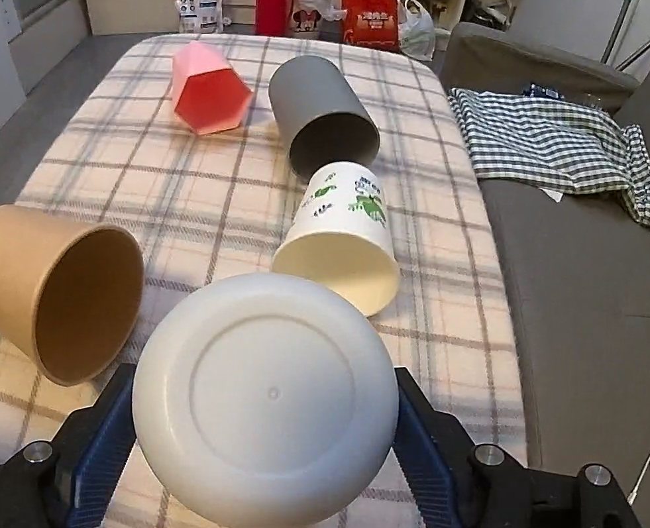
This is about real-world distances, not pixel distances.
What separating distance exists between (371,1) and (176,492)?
1.789m

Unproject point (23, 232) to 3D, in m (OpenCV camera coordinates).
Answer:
(-0.148, -0.016, 0.162)

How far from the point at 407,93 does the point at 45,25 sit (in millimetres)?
1643

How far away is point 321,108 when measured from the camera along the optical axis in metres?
0.273

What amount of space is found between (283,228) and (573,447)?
479mm

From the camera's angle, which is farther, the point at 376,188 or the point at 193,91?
the point at 193,91

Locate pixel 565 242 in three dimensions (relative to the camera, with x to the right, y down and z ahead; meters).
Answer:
(0.432, -0.037, 0.638)

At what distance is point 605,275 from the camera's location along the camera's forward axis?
0.611 meters

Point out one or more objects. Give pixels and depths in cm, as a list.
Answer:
- plain white cup (265,403): 9.1 cm

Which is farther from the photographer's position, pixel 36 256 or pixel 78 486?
pixel 36 256

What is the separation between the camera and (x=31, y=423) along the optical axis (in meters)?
0.179

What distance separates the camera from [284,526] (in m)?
0.084

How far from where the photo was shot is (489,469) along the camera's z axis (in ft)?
0.238

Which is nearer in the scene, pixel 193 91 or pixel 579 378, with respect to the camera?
pixel 193 91

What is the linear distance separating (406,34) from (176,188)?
1640 millimetres

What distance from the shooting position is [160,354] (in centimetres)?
9.3

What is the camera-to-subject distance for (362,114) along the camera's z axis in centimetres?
27.8

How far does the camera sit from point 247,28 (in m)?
1.608
